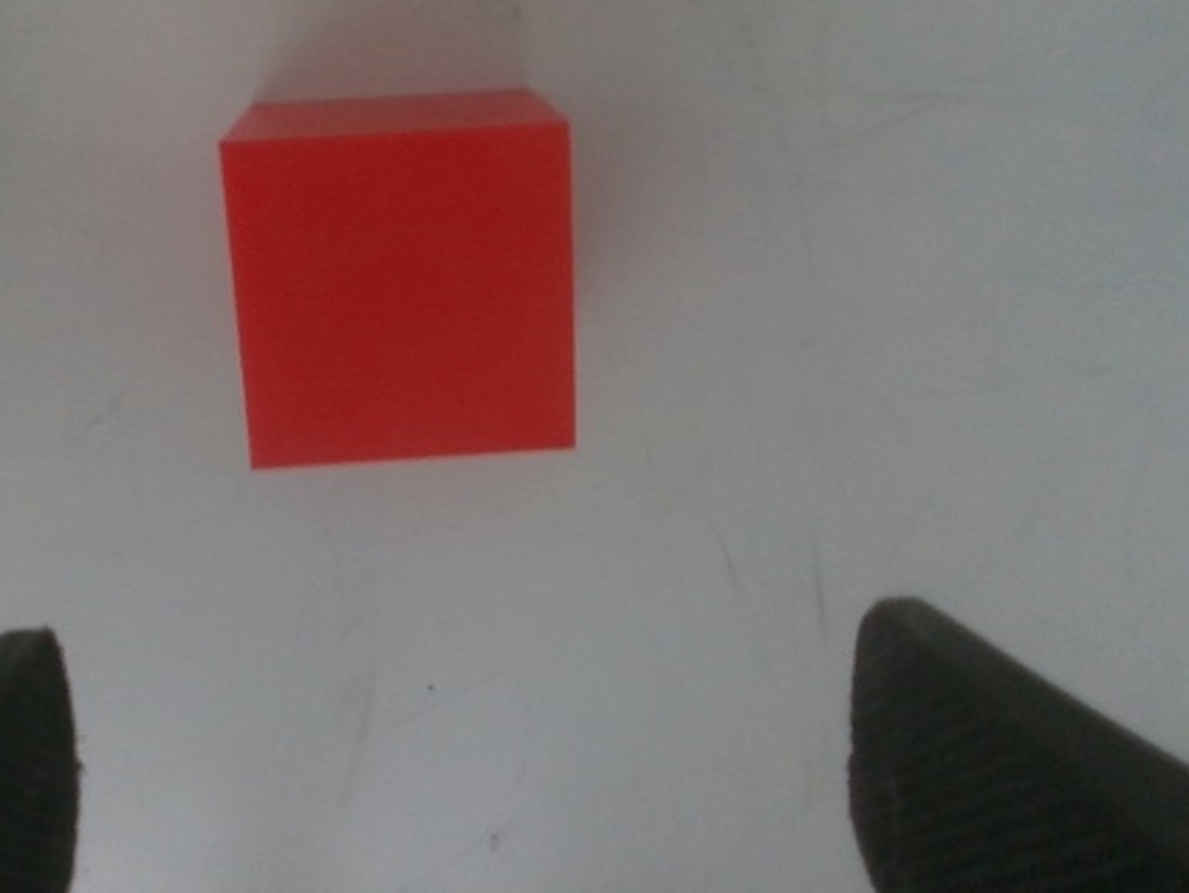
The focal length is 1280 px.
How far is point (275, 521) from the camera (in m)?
0.24
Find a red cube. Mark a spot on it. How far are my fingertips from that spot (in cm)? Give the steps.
Where the fingertips would meet: at (486, 698), depth ≈ 11.9 cm
Red cube: at (396, 196), depth ≈ 17.5 cm
Ahead = object depth - fingertip depth = 17.5 - 11.9 = 5.6 cm
Right of the fingertips ≈ -1.0 cm
Down from the fingertips ≈ -5.5 cm
Distance = √(ahead² + right² + down²) = √(5.6² + (-1.0)² + (-5.5)²) = 7.9 cm
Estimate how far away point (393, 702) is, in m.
0.25
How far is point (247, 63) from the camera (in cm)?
21.9
